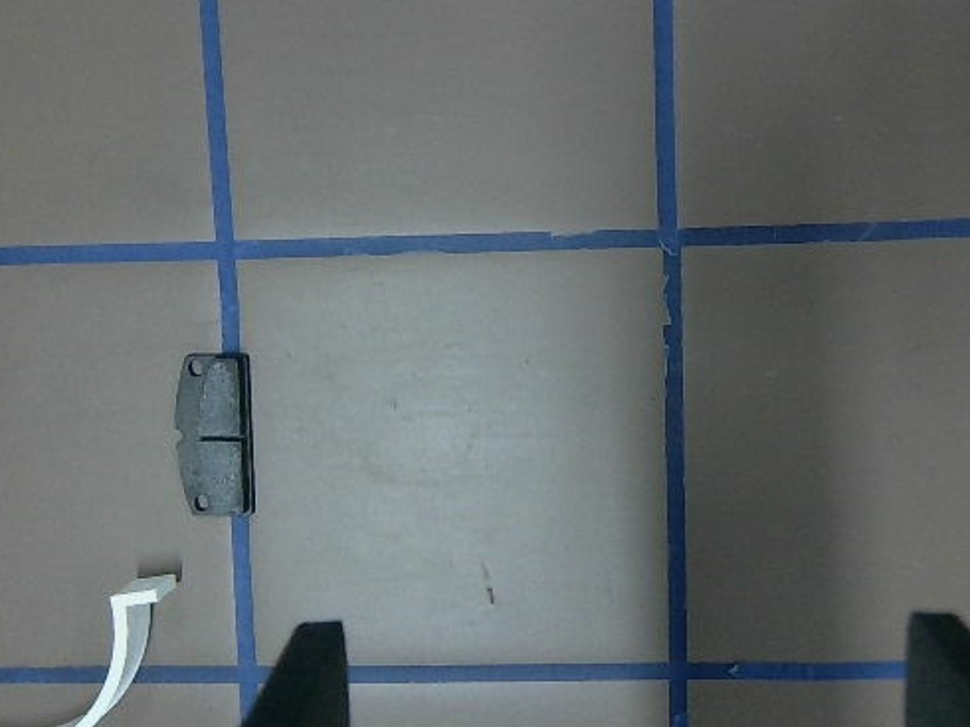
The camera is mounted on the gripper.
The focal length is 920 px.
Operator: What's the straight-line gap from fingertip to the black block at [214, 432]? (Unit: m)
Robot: It's 0.390m.
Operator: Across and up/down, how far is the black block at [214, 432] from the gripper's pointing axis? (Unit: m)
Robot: The gripper should go 0.197m to the left and 0.049m down.
